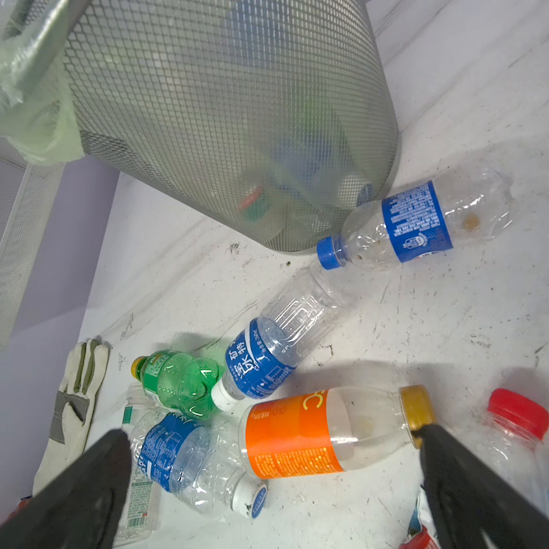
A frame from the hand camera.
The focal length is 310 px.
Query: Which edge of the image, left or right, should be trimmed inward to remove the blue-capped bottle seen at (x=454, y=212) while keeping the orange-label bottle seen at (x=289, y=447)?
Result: Right
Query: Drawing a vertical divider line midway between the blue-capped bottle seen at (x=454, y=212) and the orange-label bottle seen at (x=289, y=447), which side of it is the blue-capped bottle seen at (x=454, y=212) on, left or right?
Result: Right
